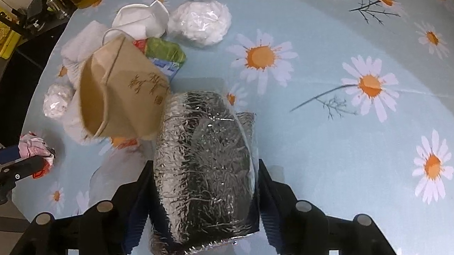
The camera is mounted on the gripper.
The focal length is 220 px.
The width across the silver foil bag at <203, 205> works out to 5 cm.
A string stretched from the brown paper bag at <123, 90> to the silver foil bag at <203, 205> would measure 10 cm.
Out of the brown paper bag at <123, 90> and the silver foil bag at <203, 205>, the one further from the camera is the brown paper bag.
